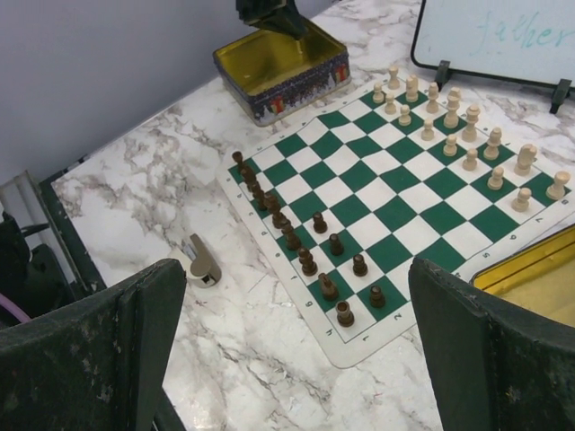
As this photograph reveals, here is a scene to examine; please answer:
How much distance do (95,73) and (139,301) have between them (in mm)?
644

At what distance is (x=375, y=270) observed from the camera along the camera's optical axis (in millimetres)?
404

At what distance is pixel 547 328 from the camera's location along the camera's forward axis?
7.7cm

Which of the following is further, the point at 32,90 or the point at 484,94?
the point at 32,90

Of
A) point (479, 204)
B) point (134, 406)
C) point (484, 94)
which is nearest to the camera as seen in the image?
point (134, 406)

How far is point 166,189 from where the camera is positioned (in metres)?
0.559

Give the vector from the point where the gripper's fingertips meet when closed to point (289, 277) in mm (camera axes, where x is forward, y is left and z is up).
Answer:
(276, 0, -47)

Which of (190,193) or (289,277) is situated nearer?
(289,277)

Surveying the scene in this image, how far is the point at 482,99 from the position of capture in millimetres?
520

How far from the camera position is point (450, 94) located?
47.0 centimetres

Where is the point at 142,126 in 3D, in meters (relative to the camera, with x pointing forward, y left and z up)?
(0.674, 0.245, 0.151)

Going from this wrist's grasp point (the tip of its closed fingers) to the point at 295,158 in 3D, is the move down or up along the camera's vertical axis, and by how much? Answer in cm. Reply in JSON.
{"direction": "up", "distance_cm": 9.7}

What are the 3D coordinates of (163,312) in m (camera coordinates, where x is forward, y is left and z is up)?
(0.131, 0.041, -0.032)

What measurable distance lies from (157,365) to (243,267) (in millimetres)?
323

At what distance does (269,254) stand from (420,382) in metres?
0.206

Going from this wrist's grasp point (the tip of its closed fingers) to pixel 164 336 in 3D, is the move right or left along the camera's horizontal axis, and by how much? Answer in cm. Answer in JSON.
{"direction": "left", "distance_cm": 4.3}

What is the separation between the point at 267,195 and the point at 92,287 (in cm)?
24.8

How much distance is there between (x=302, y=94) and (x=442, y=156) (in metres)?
0.227

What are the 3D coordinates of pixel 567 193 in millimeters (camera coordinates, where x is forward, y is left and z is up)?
(402, -302, 24)

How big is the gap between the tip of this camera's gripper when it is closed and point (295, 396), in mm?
248

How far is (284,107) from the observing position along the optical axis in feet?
1.908

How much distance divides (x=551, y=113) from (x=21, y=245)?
63.0cm

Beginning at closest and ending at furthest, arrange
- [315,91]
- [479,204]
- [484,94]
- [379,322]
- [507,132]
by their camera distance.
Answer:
[379,322], [479,204], [507,132], [484,94], [315,91]

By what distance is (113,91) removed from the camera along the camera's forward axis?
0.673 m

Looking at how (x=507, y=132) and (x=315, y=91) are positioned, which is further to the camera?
(x=315, y=91)

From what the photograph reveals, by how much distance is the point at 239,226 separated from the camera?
0.485 metres

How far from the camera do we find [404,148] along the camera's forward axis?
1.631 ft
